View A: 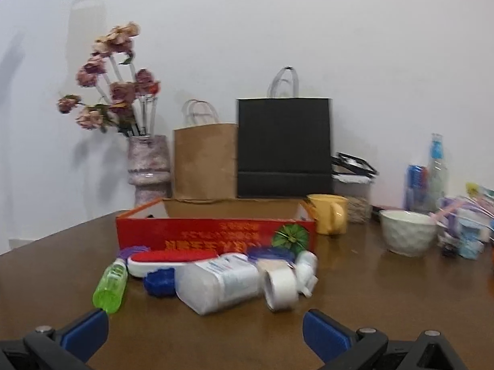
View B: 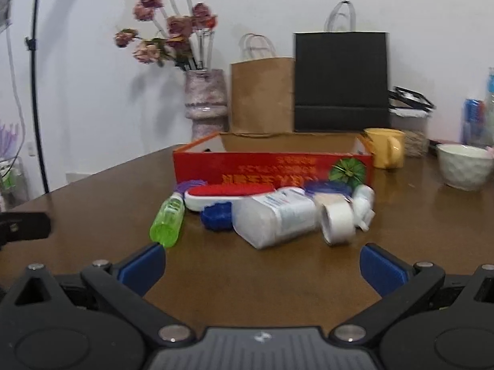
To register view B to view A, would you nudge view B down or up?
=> down
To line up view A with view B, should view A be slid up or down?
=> up
